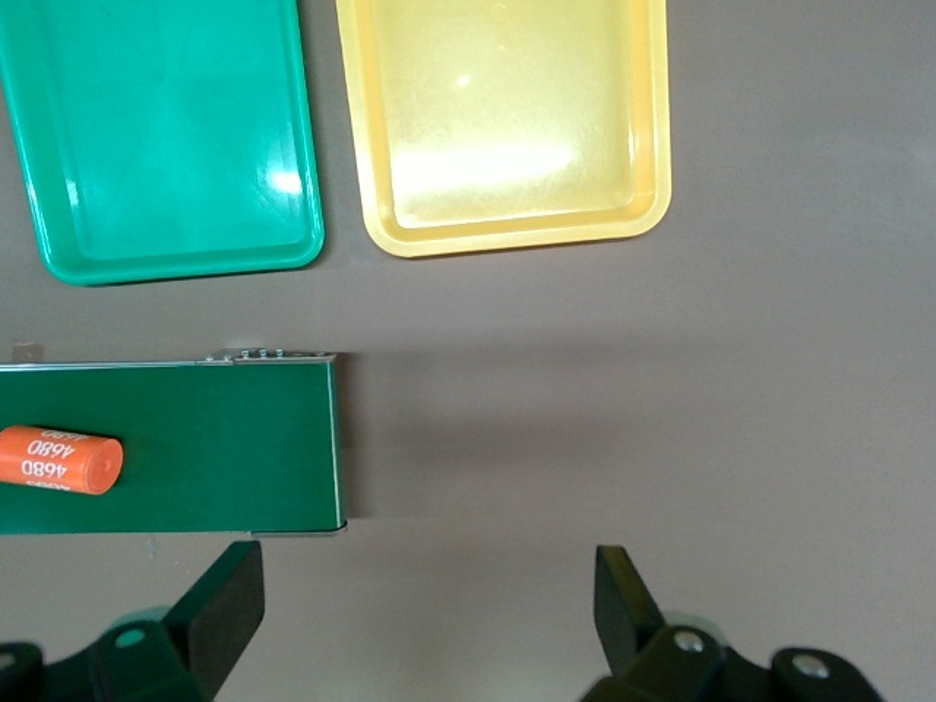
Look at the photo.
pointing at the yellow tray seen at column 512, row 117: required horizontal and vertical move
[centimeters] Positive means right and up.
5.0, 22.7
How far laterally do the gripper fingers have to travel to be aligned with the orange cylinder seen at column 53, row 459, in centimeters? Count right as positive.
-32.3
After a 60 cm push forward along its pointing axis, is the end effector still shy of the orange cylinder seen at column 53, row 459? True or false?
false
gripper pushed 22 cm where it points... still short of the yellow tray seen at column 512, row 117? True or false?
true
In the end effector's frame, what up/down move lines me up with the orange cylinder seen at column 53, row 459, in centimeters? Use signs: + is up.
-5.9
